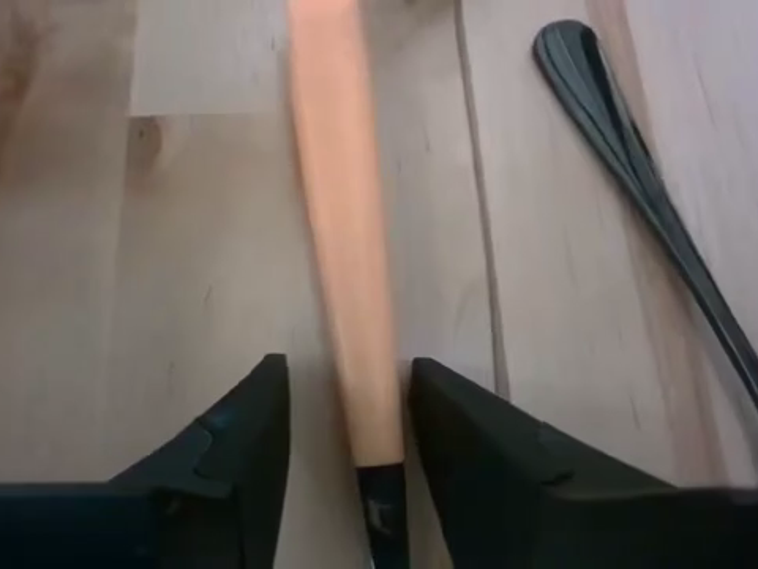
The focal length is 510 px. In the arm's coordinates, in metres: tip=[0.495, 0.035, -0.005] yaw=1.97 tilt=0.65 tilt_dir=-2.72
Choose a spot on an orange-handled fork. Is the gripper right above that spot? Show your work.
Orange-handled fork: at (340, 237)
Going straight down, the gripper lands at: (353, 378)
Error right in the picture ≈ -0.003 m
Error up in the picture ≈ 0.025 m
Picture right, in the arm's axes = (cos(yaw), sin(yaw)) = (cos(1.97), sin(1.97)) = (-0.389, 0.921)
Picture up, in the arm's axes = (-sin(yaw), cos(yaw)) = (-0.921, -0.389)
Move = error right × picture right + error up × picture up = -0.003 × (-0.389, 0.921) + 0.025 × (-0.921, -0.389) = (-0.022, -0.012) m
New position = tip + move = (0.495, 0.035) + (-0.022, -0.012) = (0.473, 0.023) m
Distance to move = √((-0.022)² + (-0.012)²) = 0.025 m
Lined up (within 0.02 m)? 0.025 ≥ 0.02, so no
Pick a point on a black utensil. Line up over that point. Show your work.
Black utensil: at (651, 188)
Going straight down, the gripper lands at: (353, 378)
Error right in the picture ≈ 0.071 m
Error up in the picture ≈ 0.043 m
Picture right, in the arm's axes = (cos(yaw), sin(yaw)) = (cos(1.97), sin(1.97)) = (-0.389, 0.921)
Picture up, in the arm's axes = (-sin(yaw), cos(yaw)) = (-0.921, -0.389)
Move = error right × picture right + error up × picture up = 0.071 × (-0.389, 0.921) + 0.043 × (-0.921, -0.389) = (-0.067, 0.049) m
New position = tip + move = (0.495, 0.035) + (-0.067, 0.049) = (0.428, 0.084) m
Distance to move = √((-0.067)² + 0.049²) = 0.083 m
Lined up before moving (within 0.02 m)? 0.083 ≥ 0.02, so no
